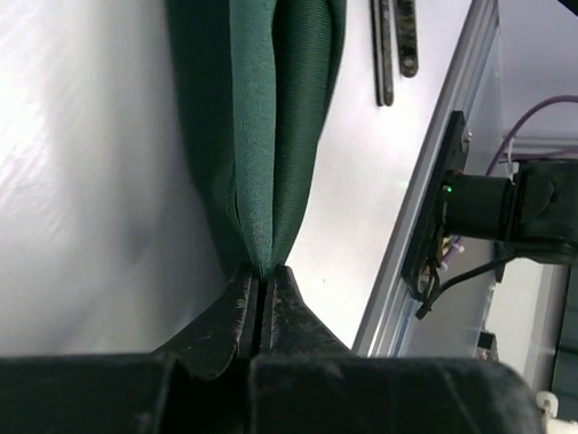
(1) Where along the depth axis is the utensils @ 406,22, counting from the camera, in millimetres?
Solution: Roughly 309 mm from the viewpoint.
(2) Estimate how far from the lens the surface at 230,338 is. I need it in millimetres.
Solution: It's roughly 89 mm from the lens.
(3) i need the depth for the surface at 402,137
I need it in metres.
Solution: Somewhere near 0.359 m.
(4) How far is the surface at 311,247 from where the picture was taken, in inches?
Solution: Estimated at 10.1 in.
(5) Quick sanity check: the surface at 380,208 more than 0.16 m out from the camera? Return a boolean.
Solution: true
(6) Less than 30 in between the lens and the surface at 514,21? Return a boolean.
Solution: true
